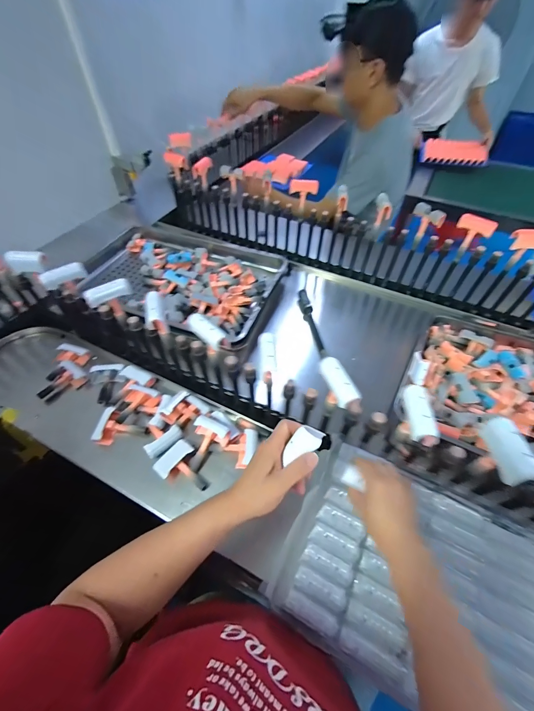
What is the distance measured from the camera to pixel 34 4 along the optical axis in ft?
2.444

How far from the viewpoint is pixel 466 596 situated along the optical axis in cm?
41.0

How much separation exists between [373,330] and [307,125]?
1.384 m

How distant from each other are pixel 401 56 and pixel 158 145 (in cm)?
96.7

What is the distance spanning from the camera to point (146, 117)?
4.001 feet

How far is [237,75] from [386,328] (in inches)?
57.89

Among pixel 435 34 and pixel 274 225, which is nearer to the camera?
pixel 274 225

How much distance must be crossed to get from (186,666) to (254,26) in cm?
223.3

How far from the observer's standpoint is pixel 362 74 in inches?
35.71

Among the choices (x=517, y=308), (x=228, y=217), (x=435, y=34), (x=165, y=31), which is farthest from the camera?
(x=435, y=34)

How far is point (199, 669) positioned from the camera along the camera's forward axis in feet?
0.777

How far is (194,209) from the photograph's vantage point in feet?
3.561

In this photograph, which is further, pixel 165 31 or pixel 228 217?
pixel 165 31

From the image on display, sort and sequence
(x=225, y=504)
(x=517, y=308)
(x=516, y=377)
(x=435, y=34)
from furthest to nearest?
(x=435, y=34) > (x=517, y=308) > (x=516, y=377) > (x=225, y=504)

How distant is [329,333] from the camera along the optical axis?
3.625 feet

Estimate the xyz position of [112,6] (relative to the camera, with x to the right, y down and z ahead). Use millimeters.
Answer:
(-501, -1133, 972)

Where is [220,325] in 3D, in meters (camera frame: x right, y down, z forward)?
(-0.127, -0.083, 0.815)

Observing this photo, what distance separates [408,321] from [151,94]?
4.373 ft

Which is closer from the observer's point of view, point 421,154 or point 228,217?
point 228,217

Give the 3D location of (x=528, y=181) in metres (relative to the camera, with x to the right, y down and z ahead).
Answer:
(1.265, -0.846, 1.453)

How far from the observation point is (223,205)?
3.332 ft

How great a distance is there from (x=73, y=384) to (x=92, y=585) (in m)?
0.505

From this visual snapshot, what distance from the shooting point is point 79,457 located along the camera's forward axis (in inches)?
25.33
